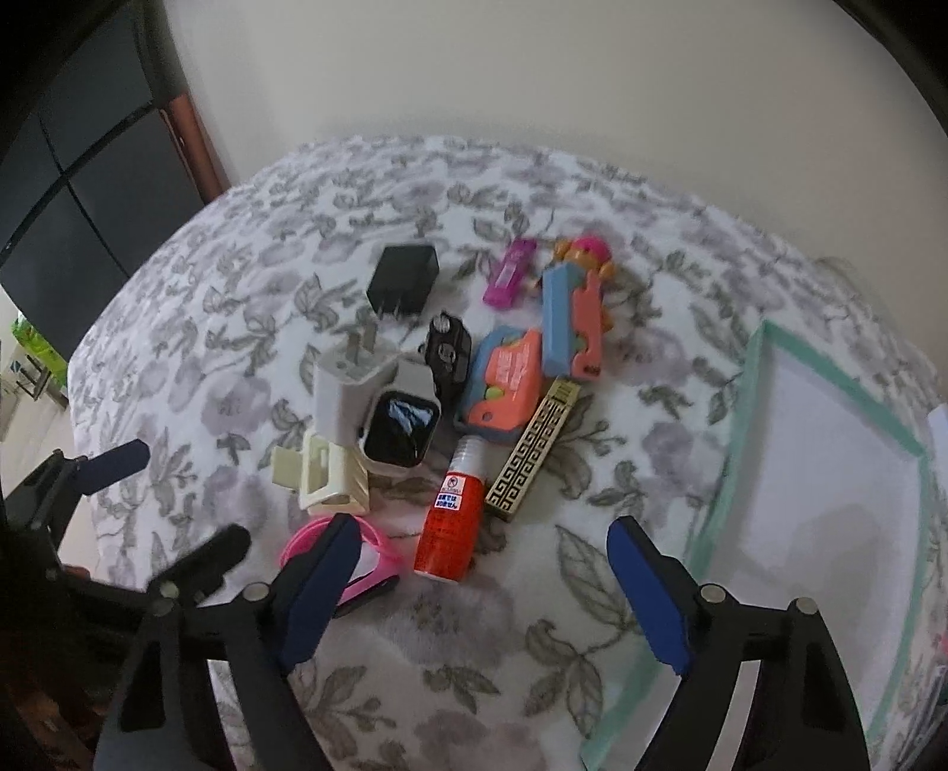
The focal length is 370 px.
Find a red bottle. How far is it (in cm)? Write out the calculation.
Pixel: (452, 523)
Opposite edges: (435, 501), (481, 514)
Size in the image = √((481 - 435)² + (514 - 501)²) = 48 px
True size ≈ 2.3 cm
Depth = focal length · true size / size in the image = 370 · 2.3 / 48 = 17.7 cm
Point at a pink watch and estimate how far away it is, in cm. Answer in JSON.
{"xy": [383, 579], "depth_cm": 15.8}
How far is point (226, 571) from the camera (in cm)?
10.9
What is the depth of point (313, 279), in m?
0.292
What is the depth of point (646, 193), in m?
0.329
